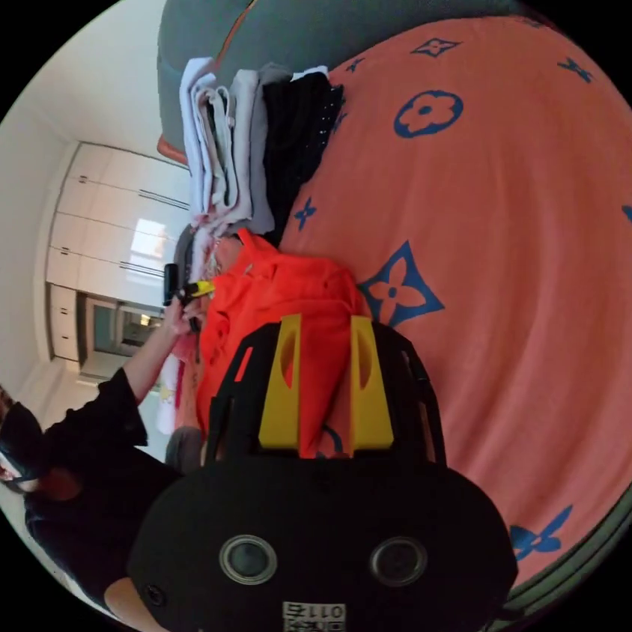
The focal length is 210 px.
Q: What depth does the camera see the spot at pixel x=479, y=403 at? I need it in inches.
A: 3 in
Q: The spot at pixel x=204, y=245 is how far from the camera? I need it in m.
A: 0.99 m
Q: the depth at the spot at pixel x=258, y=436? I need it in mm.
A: 61 mm
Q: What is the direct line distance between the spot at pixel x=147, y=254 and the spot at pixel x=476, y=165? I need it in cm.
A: 279 cm
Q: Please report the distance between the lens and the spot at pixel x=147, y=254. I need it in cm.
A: 190 cm
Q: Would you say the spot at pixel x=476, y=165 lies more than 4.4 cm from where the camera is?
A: yes
